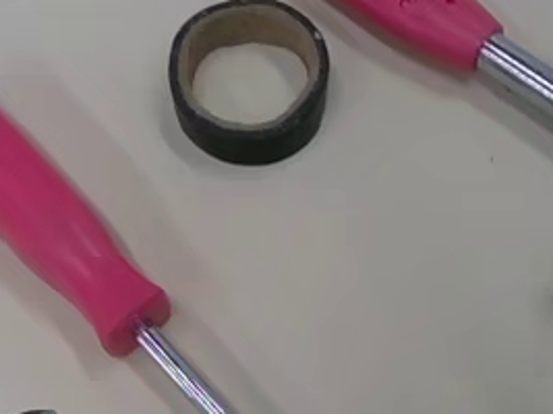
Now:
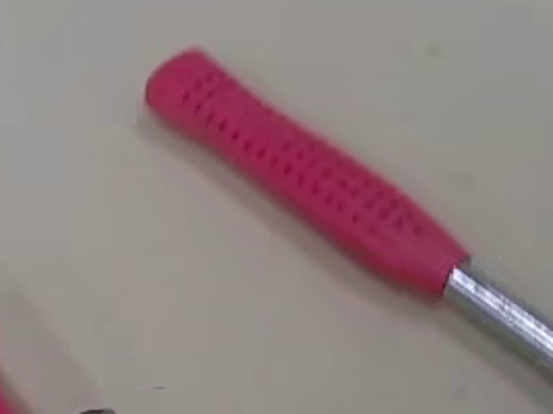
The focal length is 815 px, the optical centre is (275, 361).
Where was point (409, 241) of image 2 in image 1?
[441, 10]
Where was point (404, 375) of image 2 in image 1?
[438, 145]
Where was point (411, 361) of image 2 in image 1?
[443, 132]
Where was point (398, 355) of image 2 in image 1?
[431, 126]
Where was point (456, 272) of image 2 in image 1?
[488, 45]
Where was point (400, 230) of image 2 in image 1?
[433, 0]
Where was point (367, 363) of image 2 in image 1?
[401, 135]
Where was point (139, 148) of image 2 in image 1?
out of view
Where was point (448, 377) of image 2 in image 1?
[480, 146]
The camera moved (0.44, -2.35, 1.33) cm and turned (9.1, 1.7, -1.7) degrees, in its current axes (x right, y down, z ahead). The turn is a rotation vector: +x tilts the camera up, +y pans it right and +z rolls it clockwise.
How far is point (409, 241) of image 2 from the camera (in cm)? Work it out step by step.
In image 1: (441, 10)
Lens distortion: small
With the camera's turn undone = (441, 10) rotated by (-9.1, -1.7, 1.7) degrees = (416, 161)
Shift in y = 161 - 241 = -80 px
Pixels from centre = 161 - 361 = -200 px
Depth = (focal length * move down - pixels from centre * move ahead) / shift = (815 * (-2.35) - (-200) * 1.33) / (-80) = (-1915.25 - (-266)) / (-80) = -1649.25 / (-80) = 20.6 cm
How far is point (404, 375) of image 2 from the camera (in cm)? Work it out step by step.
In image 1: (438, 145)
Lens distortion: small
With the camera's turn undone = (438, 145) rotated by (-9.1, -1.7, 1.7) degrees = (413, 284)
Shift in y = 284 - 375 = -91 px
Pixels from centre = 284 - 361 = -77 px
Depth = (focal length * move down - pixels from centre * move ahead) / shift = (815 * (-2.35) - (-77) * 1.33) / (-91) = (-1915.25 - (-102.41)) / (-91) = -1812.84 / (-91) = 19.9 cm
